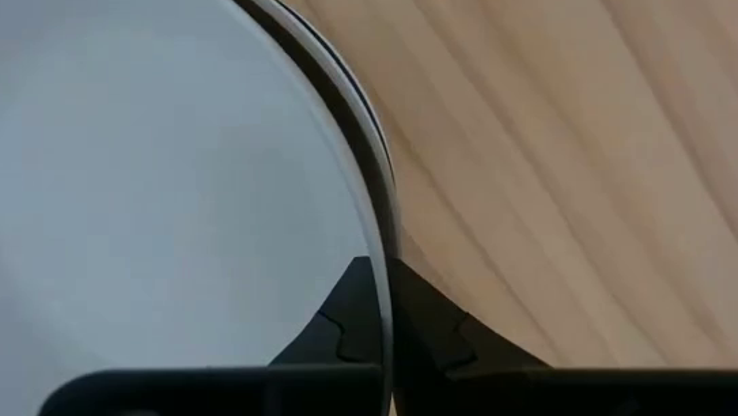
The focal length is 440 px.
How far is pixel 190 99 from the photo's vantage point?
0.118m

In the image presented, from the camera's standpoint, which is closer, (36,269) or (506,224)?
(36,269)

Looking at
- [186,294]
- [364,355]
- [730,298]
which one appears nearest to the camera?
[364,355]

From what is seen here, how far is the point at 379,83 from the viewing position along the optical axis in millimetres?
193

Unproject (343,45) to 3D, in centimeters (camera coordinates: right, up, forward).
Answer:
(-1.1, 7.0, 19.0)

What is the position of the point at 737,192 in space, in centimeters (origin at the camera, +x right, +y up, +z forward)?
(16.0, 0.7, 19.9)

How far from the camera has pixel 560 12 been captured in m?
0.182

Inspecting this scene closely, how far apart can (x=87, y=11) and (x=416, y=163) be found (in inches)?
5.36

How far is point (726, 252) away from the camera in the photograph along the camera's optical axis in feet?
0.679

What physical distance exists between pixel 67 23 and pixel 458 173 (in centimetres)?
15.5

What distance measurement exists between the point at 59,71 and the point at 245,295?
0.278 feet

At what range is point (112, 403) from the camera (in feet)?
0.114

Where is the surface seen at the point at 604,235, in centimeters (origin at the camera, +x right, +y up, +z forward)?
(10.7, -1.3, 20.7)

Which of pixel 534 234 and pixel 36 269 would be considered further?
pixel 534 234

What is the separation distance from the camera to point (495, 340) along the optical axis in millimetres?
69

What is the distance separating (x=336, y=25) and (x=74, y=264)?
0.447 feet

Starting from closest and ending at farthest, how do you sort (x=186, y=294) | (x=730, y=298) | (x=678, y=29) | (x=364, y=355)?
(x=364, y=355) < (x=186, y=294) < (x=678, y=29) < (x=730, y=298)

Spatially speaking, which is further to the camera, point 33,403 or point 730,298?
point 730,298

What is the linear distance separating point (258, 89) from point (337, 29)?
0.090m

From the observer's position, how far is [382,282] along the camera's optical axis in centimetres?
9.0

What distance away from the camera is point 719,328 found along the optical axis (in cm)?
21.8

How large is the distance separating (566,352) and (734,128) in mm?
124

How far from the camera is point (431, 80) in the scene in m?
0.192
